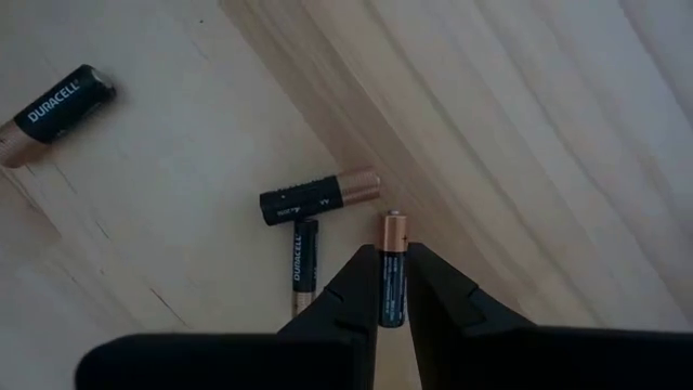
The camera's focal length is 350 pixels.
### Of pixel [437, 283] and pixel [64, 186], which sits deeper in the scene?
pixel [64, 186]

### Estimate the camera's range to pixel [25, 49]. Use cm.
13.9cm

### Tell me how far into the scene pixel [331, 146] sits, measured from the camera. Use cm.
15.1cm

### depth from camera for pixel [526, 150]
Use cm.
15.8cm

